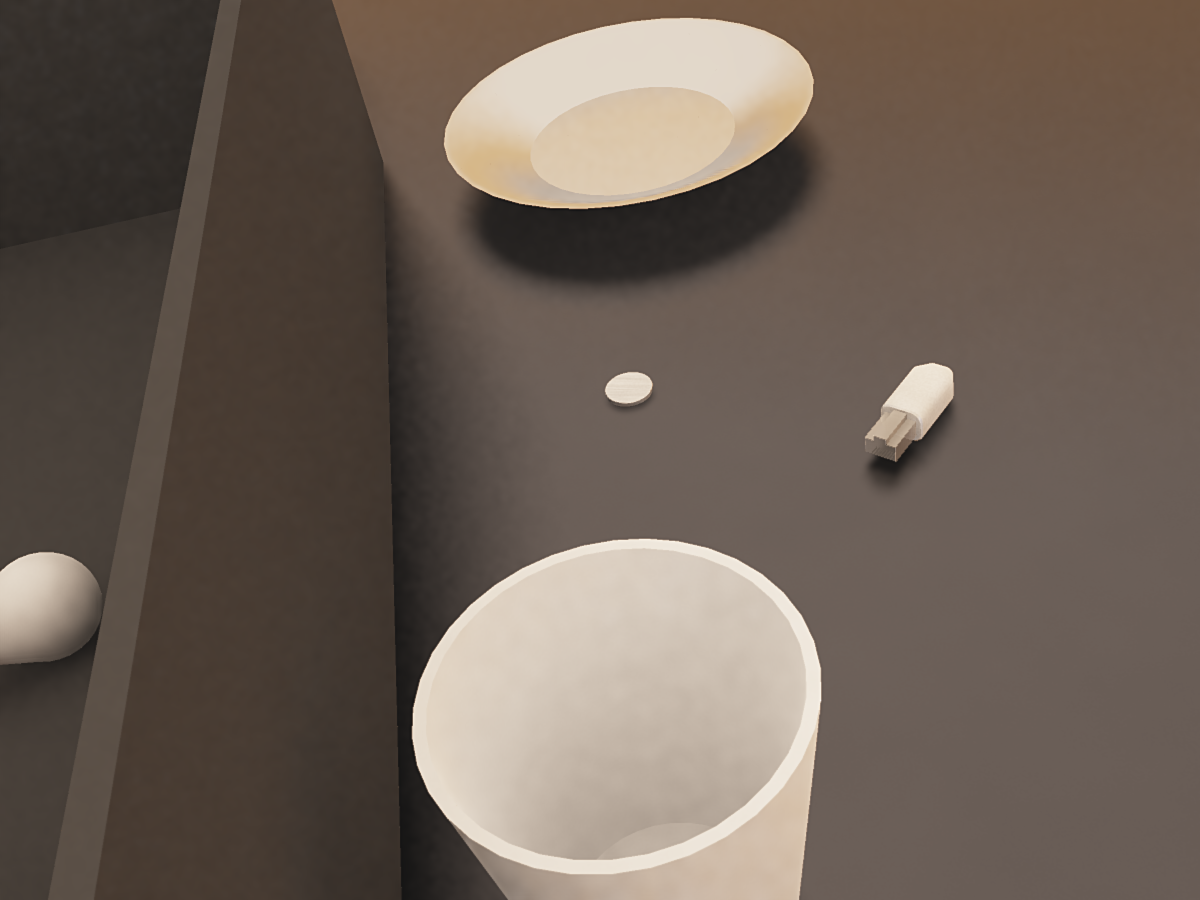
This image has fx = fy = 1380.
the plug located at (910, 410) distance to camera: 18.5 inches
the plate located at (628, 113) vs the coin located at (629, 389) closest: the coin
estimated depth of the cup located at (626, 727): 14.1 inches
the spot at (728, 881) depth from viewpoint: 11.0 inches
lens-to-spot at (801, 603) distance: 17.1 inches
